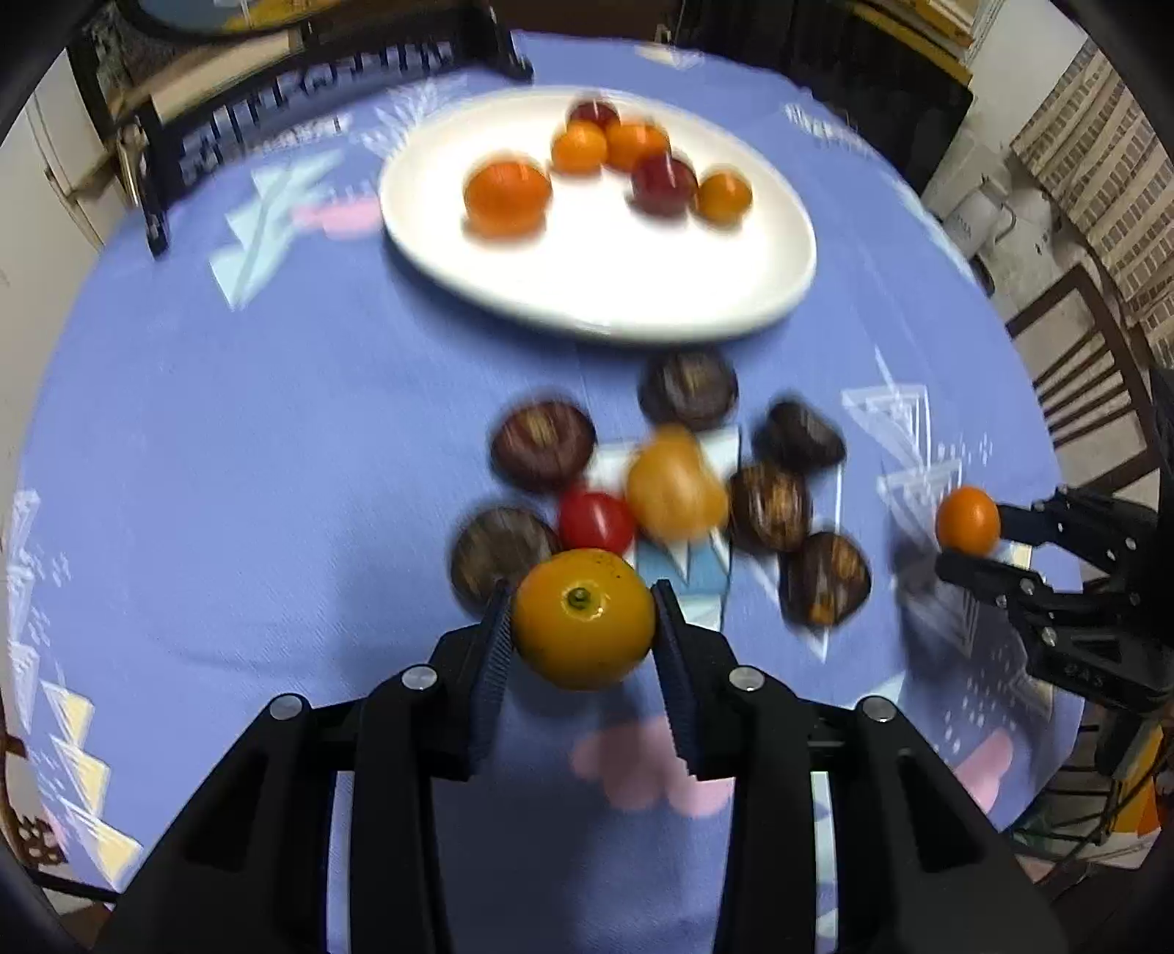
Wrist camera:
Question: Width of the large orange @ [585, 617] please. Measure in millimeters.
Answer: roughly 33 mm

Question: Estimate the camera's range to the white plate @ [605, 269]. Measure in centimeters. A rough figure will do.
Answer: roughly 22 cm

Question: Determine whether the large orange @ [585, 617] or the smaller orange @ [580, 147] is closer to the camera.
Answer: the large orange

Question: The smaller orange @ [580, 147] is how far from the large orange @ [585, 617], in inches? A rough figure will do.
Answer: roughly 10 in

